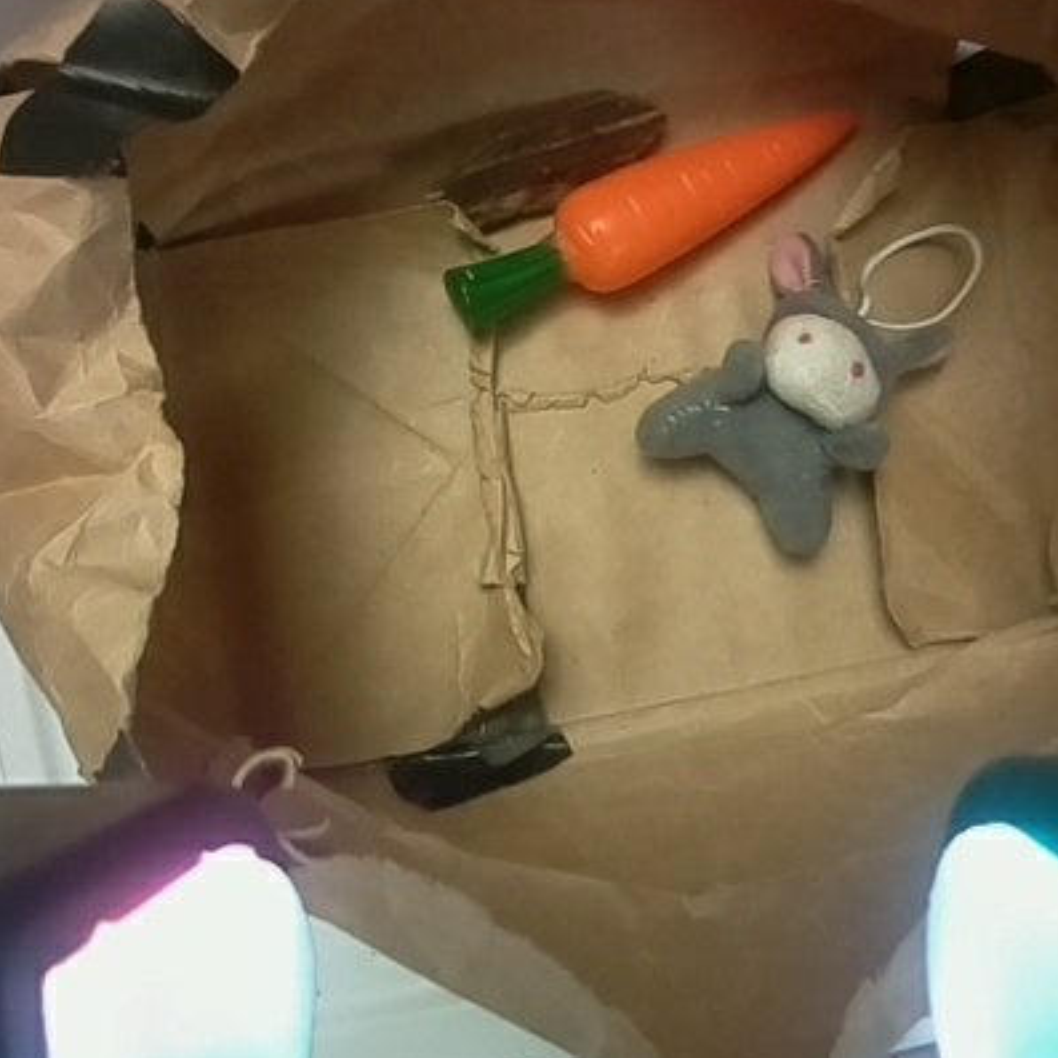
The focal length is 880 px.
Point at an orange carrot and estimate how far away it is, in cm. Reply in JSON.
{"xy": [635, 219], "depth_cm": 23.0}
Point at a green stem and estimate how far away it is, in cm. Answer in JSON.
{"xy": [505, 286], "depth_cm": 22.9}
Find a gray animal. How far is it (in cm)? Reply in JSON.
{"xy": [787, 411], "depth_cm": 22.6}
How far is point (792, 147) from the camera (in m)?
0.239
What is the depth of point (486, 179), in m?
0.231
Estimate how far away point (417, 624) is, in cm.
24.5
